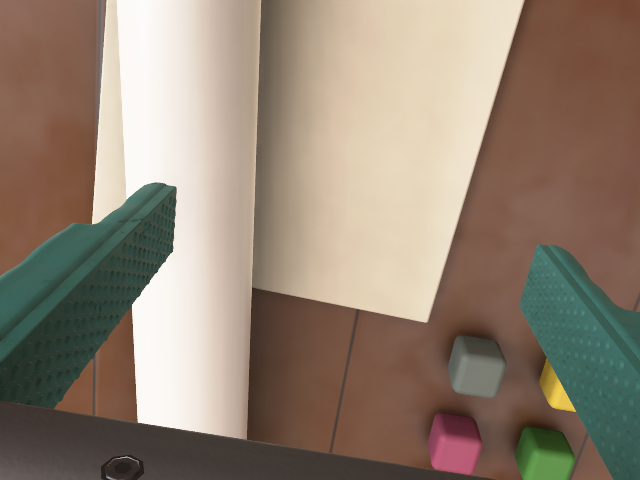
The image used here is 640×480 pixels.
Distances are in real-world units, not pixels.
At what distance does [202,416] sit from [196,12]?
0.18m

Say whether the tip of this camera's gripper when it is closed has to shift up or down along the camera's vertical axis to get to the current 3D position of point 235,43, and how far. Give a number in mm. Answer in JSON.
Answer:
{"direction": "up", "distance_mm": 76}

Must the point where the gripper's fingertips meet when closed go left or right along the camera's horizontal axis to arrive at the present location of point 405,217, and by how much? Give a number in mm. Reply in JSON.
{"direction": "right", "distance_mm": 31}

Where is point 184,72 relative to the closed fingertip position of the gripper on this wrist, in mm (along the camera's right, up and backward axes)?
(-60, 64, -16)

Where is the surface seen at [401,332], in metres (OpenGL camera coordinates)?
(0.044, -0.049, -0.325)

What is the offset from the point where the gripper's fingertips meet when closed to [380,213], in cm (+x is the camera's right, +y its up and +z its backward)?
(1.9, 1.5, -9.1)

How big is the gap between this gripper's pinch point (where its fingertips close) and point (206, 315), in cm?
8.8

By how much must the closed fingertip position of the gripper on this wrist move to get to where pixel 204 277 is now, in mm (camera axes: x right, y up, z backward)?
(-60, -13, -50)

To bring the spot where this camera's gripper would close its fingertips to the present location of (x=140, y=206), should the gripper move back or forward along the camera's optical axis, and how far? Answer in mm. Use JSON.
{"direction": "back", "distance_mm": 28}

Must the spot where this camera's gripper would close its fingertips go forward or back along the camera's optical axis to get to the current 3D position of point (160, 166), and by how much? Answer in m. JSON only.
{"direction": "forward", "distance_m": 0.031}

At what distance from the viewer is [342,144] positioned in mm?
288

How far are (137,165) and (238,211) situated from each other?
0.147ft

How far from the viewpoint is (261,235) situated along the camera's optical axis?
1.006ft

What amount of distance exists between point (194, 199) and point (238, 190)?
0.02 metres

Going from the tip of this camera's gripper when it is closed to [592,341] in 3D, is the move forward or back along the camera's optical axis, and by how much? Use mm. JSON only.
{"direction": "back", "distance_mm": 56}

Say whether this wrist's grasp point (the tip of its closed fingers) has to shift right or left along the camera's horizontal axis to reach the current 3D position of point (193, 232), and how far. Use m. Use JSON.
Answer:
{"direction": "left", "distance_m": 0.062}

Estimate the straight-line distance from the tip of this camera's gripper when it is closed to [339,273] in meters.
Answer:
0.10

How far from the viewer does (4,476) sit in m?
0.07

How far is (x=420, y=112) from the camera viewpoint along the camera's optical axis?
28.0cm

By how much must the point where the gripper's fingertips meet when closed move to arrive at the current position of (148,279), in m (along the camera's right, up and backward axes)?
(-0.062, -0.009, 0.024)
